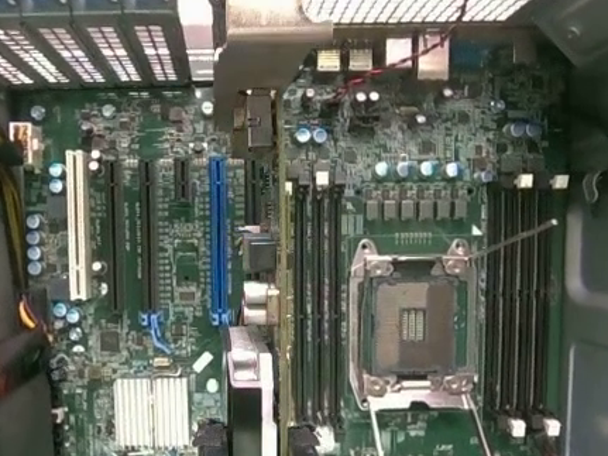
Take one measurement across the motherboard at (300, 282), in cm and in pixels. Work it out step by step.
Actual size ~ 31.7 cm
Edges: (31, 282), (559, 282)
Apparent size = 559 - 31 = 528 px
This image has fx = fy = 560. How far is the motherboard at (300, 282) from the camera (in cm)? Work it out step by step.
Depth = focal length * actual size / apparent size = 560 * 31.7 / 528 = 33.6 cm
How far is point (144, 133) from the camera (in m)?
0.329
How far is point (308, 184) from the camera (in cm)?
31.2
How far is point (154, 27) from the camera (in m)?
0.236
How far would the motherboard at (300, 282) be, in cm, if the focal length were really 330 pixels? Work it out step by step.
Depth = focal length * actual size / apparent size = 330 * 31.7 / 528 = 19.8 cm
